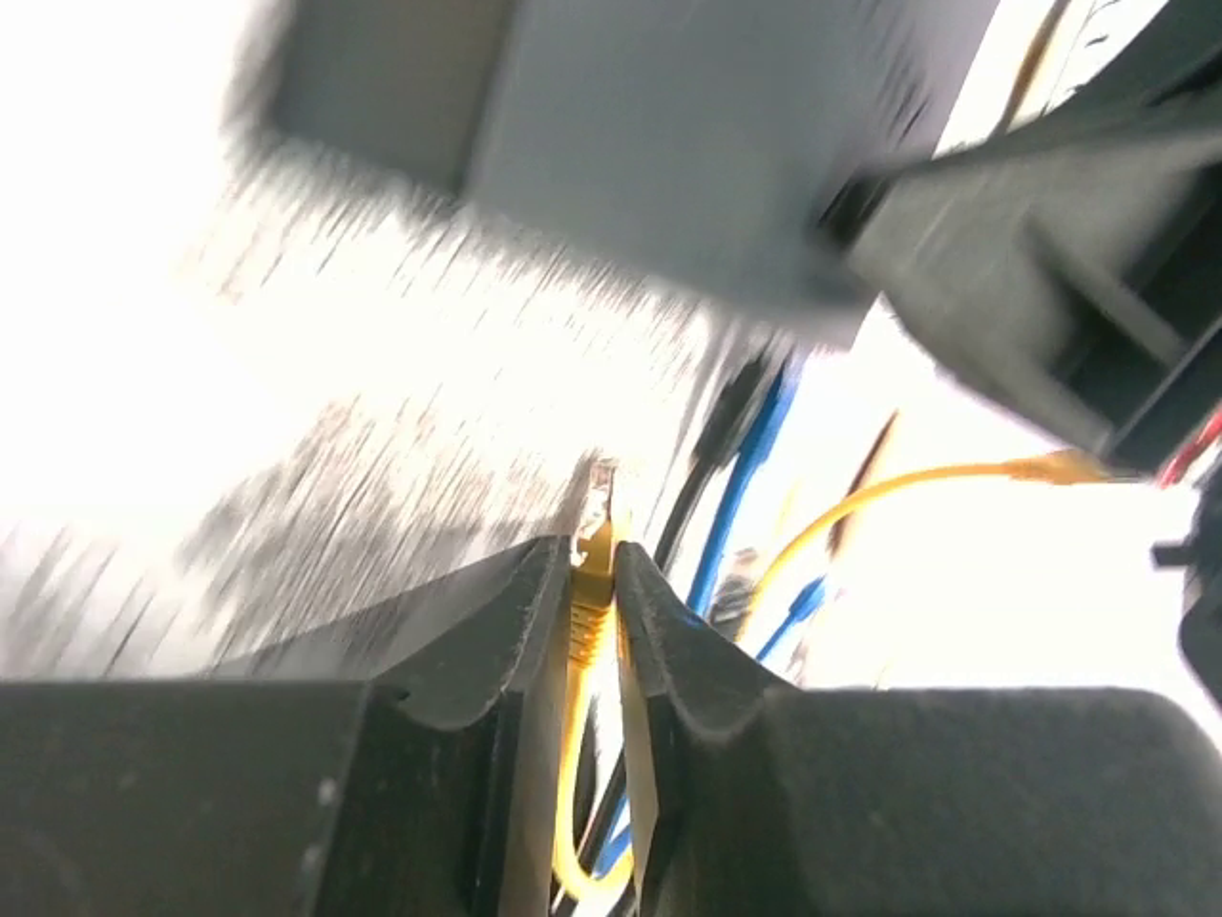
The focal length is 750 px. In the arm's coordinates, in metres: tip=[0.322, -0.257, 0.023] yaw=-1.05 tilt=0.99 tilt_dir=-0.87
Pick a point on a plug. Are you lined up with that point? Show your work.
Plug: pixel (598, 512)
Spot straight below the gripper: (588, 556)
Error right in the image ≈ 0.014 m
Error up in the image ≈ -0.003 m
Image right, in the arm's axes = (cos(yaw), sin(yaw)) = (cos(-1.05), sin(-1.05)) = (0.498, -0.867)
Image up, in the arm's axes = (-sin(yaw), cos(yaw)) = (0.867, 0.498)
Move = error right × image right + error up × image up = 0.014 × (0.498, -0.867) + (-0.003) × (0.867, 0.498) = (0.004, -0.014) m
Goal = tip + move = (0.322, -0.257) + (0.004, -0.014) = (0.326, -0.271) m
Distance to move = √(0.004² + (-0.014)²) = 0.015 m
Lined up (within 0.02 m)? 0.015 < 0.02, so yes
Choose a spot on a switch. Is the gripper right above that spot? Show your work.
Switch: pixel (650, 115)
Spot straight below the gripper: (588, 556)
Error right in the image ≈ -0.017 m (as if seen from straight overhead; perspective puts the point's pixel right of the landing spot)
Error up in the image ≈ 0.091 m
Image right, in the arm's axes = (cos(yaw), sin(yaw)) = (cos(-1.05), sin(-1.05)) = (0.498, -0.867)
Image up, in the arm's axes = (-sin(yaw), cos(yaw)) = (0.867, 0.498)
Move = error right × image right + error up × image up = -0.017 × (0.498, -0.867) + 0.091 × (0.867, 0.498) = (0.070, 0.060) m
Goal = tip + move = (0.322, -0.257) + (0.070, 0.060) = (0.392, -0.197) m
Distance to move = √(0.070² + 0.060²) = 0.092 m
Lined up (within 0.02 m)? 0.092 ≥ 0.02, so no
